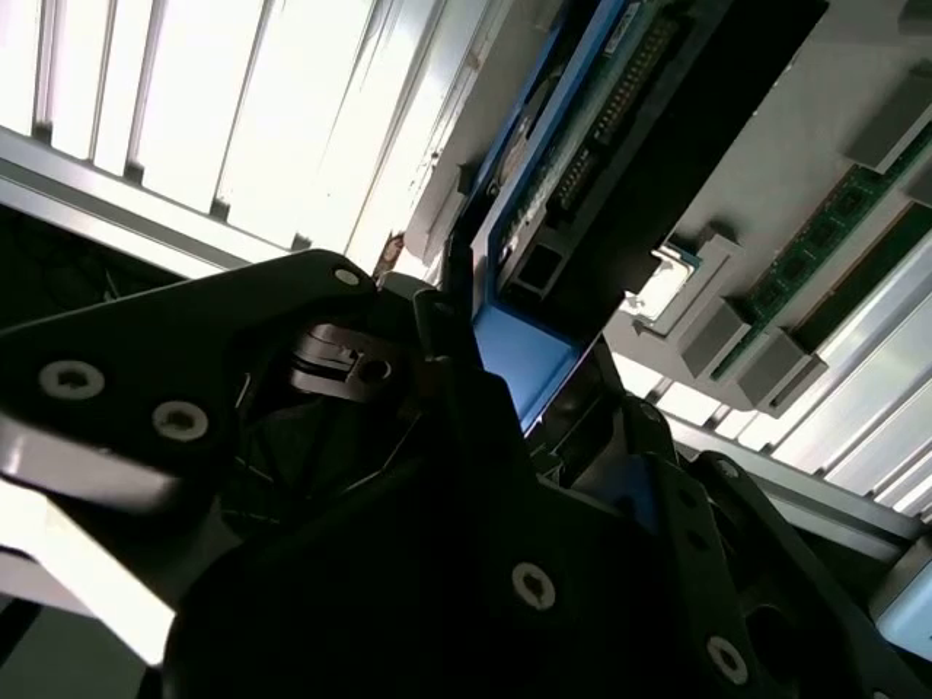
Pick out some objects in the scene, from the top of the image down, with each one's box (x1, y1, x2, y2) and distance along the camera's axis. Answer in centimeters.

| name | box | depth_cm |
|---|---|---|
| green RAM module | [712, 124, 932, 379] | 23.0 |
| green RAM module | [792, 204, 932, 352] | 24.4 |

